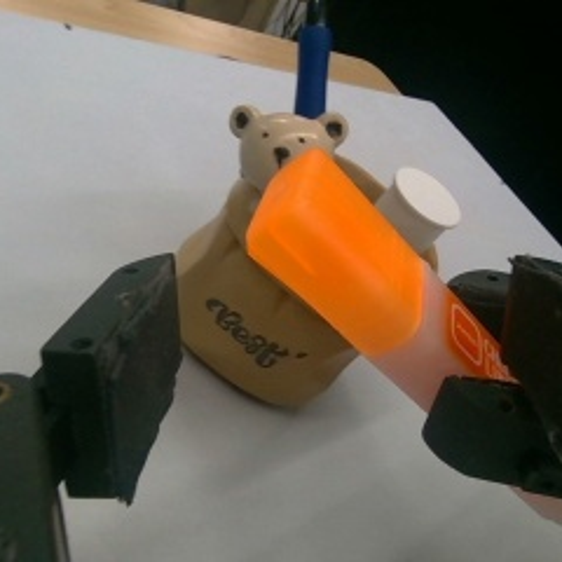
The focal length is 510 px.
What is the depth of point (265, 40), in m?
0.50
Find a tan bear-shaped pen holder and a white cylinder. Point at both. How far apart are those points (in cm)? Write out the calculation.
Tan bear-shaped pen holder: pixel (254, 333), depth ≈ 17.7 cm
White cylinder: pixel (415, 204), depth ≈ 16.2 cm
Gap in the image plane ≈ 6.8 cm
Depth gap = 17.7 − 16.2 = 1.5 cm
Distance = √(gap in the image plane² + depth gap²) = √(6.8² + 1.5²) = 7.0 cm
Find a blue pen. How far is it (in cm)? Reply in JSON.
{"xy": [317, 33], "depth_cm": 17.4}
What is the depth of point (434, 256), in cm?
18.9
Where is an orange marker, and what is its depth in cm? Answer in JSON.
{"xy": [321, 240], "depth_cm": 9.1}
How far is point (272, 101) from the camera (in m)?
0.38
